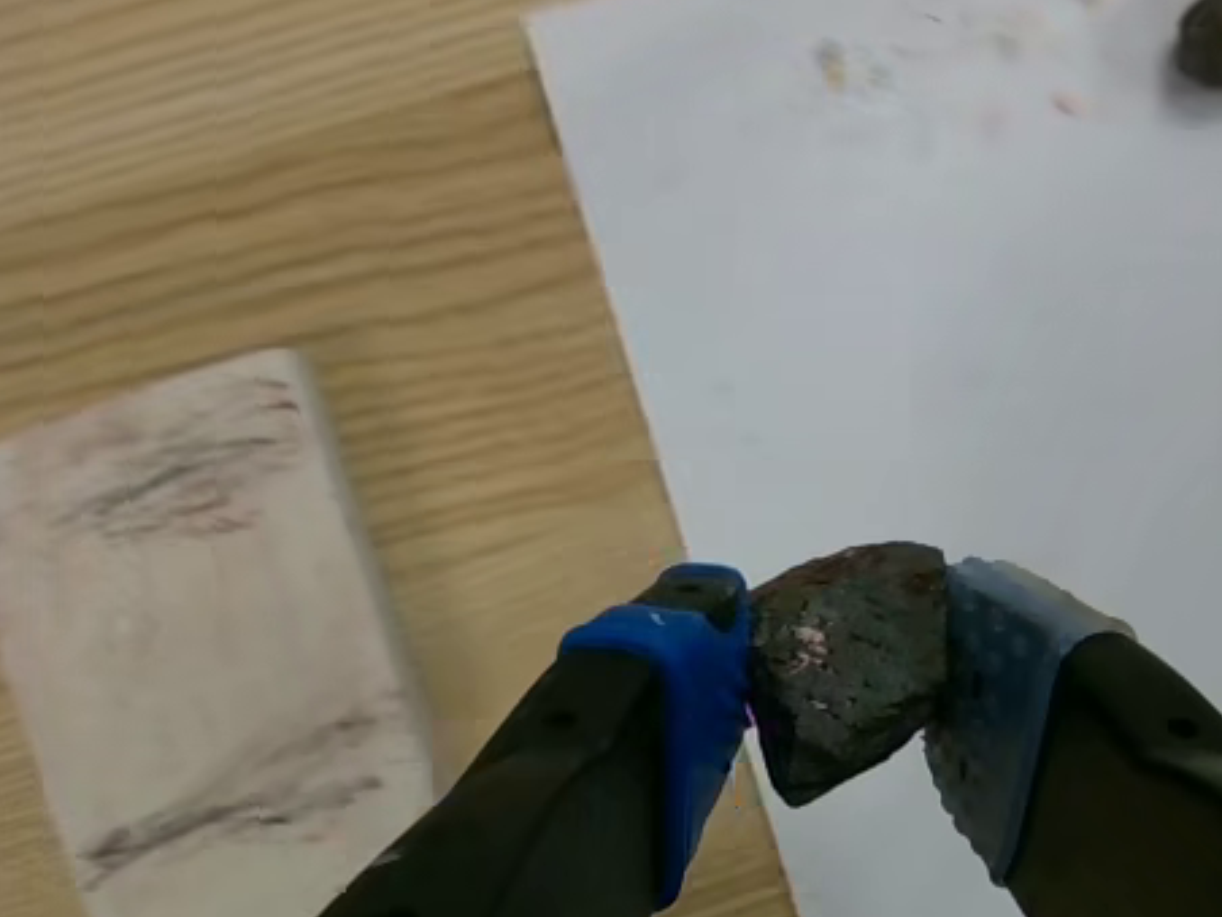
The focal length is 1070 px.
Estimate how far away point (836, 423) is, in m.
0.19
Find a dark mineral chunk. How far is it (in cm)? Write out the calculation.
Location: (847, 664)
Edges: (847, 550), (847, 777)
Size in the image = 777 − 550 = 227 px
Real size ≈ 2.8 cm
Distance from the camera = focal length × real size / size in the image = 1070 × 2.8 / 227 = 13.2 cm
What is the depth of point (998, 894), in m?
0.19
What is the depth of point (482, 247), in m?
0.19
